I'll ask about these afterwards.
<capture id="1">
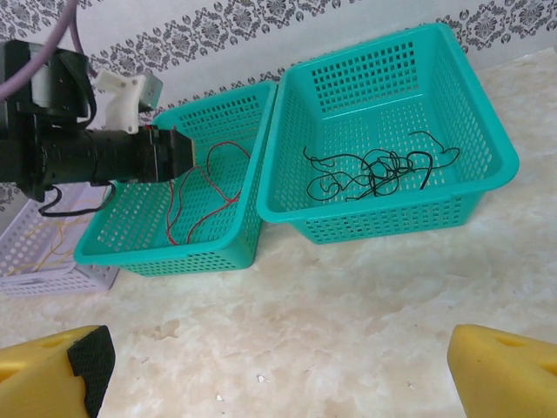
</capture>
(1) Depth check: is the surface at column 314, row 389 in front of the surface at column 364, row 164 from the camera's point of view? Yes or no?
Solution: Yes
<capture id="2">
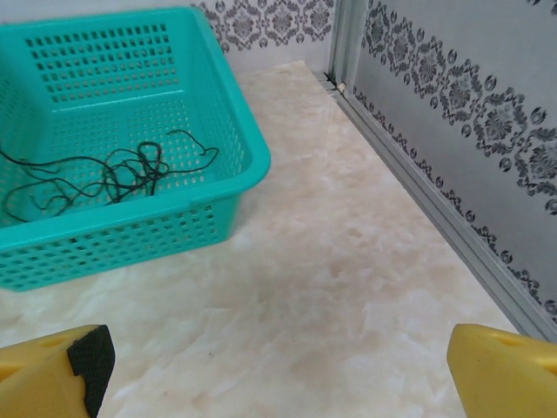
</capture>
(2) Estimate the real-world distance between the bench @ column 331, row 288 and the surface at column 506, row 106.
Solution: 24 centimeters
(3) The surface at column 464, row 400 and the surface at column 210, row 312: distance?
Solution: 22 centimeters
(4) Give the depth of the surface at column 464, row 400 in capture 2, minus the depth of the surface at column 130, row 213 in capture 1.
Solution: -46 centimeters
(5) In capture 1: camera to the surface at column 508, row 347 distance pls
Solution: 7 centimeters
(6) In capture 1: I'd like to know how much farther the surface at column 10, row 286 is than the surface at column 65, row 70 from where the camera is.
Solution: 26 centimeters
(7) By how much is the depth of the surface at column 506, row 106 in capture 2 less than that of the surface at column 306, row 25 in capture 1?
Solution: 23 centimeters
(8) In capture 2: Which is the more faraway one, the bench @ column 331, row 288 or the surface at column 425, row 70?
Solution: The surface at column 425, row 70
